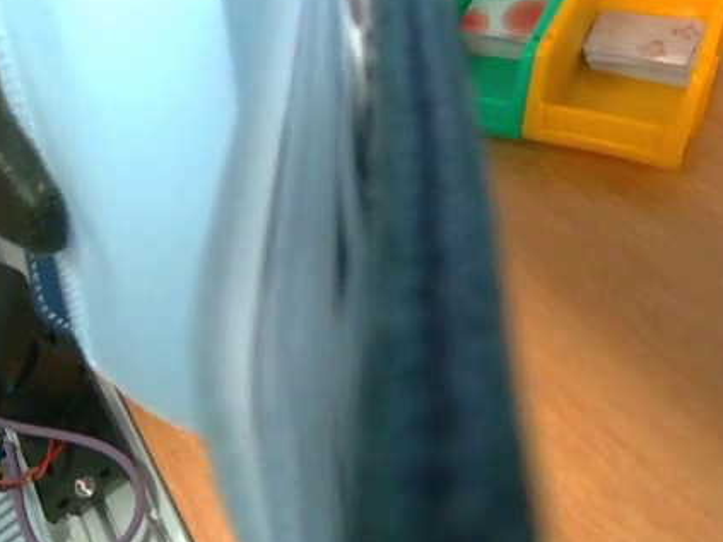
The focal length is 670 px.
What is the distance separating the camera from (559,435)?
42.3 centimetres

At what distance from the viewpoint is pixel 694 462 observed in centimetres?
39.5

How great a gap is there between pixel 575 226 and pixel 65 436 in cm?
40.6

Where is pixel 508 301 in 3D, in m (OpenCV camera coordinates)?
(0.106, 0.022, 0.487)

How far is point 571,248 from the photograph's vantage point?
49.9cm

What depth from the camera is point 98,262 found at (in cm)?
12.2

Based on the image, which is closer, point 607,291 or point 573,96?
point 607,291

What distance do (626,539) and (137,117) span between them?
1.242 ft

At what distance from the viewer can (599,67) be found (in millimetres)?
583

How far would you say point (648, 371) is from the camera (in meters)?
0.432

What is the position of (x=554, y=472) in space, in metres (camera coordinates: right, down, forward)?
(0.119, 0.124, 0.411)

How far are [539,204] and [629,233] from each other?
72 mm

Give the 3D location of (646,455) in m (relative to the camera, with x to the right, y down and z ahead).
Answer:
(0.173, 0.112, 0.404)

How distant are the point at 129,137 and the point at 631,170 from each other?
0.491 meters

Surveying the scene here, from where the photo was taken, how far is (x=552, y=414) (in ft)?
1.418

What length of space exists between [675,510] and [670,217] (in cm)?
21.3

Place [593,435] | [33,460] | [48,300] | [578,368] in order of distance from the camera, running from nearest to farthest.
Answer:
[48,300] → [593,435] → [578,368] → [33,460]

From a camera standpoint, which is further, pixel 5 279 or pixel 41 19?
pixel 5 279

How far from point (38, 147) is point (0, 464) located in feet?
1.538

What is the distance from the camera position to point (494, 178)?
55.5cm

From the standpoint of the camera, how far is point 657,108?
549mm

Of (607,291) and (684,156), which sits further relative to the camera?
(684,156)

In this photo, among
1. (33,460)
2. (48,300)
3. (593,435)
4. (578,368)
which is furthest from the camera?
(33,460)
